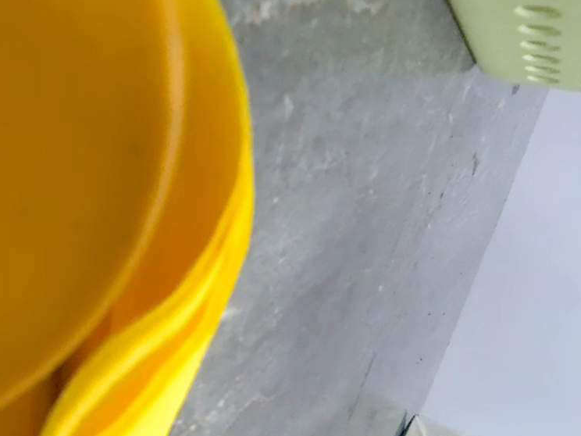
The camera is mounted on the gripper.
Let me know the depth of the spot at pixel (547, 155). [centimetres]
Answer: 61.2
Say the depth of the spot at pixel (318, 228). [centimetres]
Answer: 13.6
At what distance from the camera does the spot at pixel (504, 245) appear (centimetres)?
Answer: 61.7
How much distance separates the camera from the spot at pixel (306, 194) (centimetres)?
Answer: 12.4
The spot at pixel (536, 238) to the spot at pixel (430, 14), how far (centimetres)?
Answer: 48.9
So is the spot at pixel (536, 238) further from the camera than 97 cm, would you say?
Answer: No
